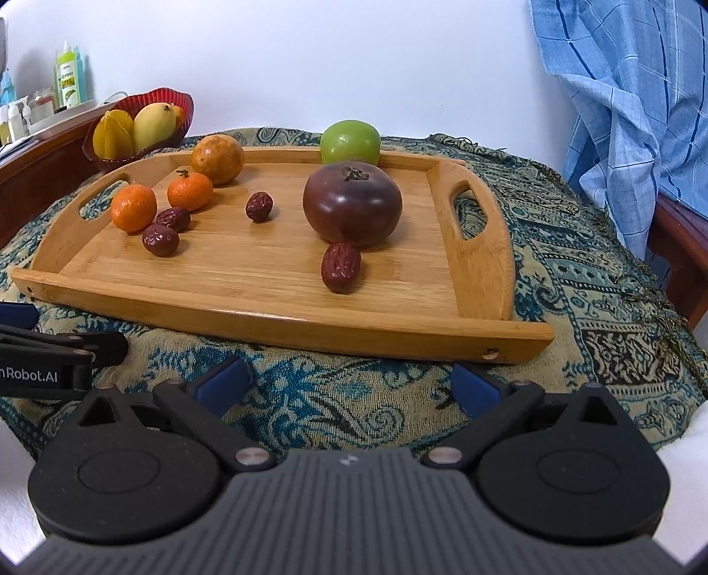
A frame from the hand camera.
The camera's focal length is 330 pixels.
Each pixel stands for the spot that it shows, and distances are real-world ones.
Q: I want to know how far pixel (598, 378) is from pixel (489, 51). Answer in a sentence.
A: Measured in 3D, the distance from pixel (598, 378) to pixel (489, 51) is 632 mm.
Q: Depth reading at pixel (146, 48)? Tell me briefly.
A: The depth of pixel (146, 48) is 517 mm.
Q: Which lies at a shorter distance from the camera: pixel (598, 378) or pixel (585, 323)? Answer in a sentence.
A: Of pixel (598, 378) and pixel (585, 323), nearest the camera position is pixel (598, 378).
